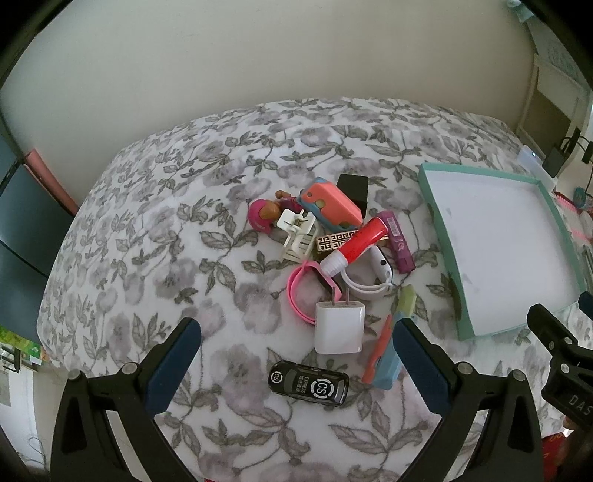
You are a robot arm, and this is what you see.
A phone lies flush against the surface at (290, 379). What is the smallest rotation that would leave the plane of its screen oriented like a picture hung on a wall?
Around 68°.
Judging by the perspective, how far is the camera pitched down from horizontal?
Around 56°.
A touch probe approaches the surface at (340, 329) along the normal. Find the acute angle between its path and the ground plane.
Around 62°.
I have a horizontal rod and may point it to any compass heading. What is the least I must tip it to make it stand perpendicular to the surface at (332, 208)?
Around 21°.
